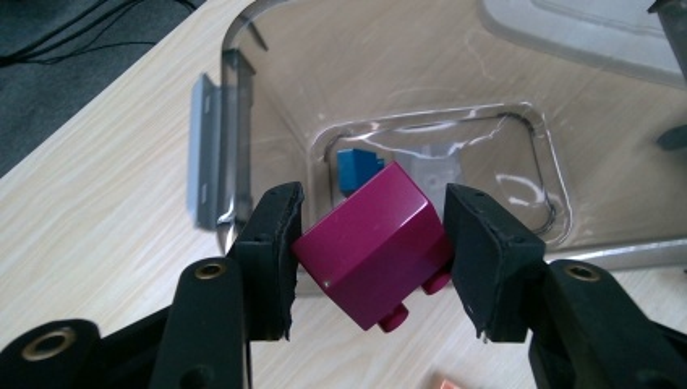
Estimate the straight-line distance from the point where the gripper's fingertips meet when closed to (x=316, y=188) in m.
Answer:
0.18

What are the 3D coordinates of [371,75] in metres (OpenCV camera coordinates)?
(0.026, -0.109, 0.322)

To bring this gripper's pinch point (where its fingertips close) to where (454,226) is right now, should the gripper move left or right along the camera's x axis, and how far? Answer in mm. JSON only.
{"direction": "right", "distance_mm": 20}

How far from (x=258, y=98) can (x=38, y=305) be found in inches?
10.89

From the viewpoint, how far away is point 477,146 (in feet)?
0.94

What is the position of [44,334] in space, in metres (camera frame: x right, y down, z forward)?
(-0.048, 0.023, 0.056)

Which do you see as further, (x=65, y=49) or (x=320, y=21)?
(x=65, y=49)

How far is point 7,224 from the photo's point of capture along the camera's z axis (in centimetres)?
32.8

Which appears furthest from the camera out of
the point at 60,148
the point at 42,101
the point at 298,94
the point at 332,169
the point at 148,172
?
the point at 42,101

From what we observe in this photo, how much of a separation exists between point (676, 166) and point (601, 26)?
0.431 feet

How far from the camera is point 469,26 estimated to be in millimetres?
323

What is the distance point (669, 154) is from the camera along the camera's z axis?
0.27 metres

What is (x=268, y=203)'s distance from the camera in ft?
0.31

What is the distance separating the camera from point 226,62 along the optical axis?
190mm

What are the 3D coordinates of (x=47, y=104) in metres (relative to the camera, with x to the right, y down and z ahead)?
(-1.010, -0.309, 1.191)

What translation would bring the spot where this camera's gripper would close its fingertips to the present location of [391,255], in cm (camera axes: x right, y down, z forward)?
(0.3, 0.8, -2.4)

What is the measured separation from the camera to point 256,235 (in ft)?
0.25

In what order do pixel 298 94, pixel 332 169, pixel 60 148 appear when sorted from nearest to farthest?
pixel 298 94, pixel 332 169, pixel 60 148

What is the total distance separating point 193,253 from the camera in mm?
295

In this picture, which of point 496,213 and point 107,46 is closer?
point 496,213

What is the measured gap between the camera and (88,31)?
1.26 meters

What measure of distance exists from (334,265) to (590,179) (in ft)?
0.88

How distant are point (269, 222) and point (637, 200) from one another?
298mm

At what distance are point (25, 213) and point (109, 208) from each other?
0.09 m

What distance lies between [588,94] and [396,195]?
0.941 feet

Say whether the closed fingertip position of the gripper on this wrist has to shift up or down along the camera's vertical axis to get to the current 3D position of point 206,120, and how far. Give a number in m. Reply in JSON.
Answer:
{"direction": "up", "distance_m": 0.048}
